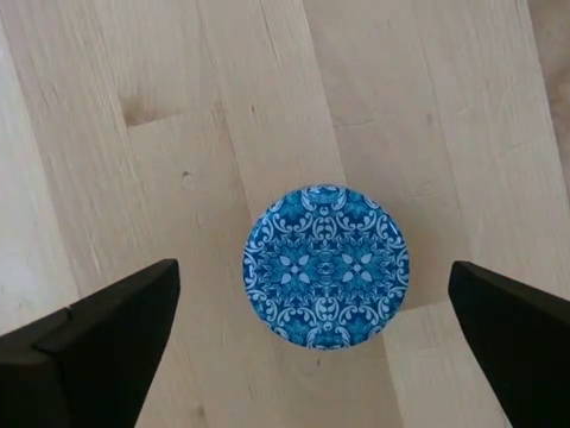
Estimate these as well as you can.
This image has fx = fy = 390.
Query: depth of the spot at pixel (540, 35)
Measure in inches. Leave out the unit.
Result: 6.5
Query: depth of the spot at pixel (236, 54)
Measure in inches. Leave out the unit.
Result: 6.9
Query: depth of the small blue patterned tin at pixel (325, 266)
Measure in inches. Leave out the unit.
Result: 5.5
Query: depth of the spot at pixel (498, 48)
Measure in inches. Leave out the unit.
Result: 6.6
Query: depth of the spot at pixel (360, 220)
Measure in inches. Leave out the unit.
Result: 5.4
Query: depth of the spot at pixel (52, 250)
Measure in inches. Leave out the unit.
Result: 7.4
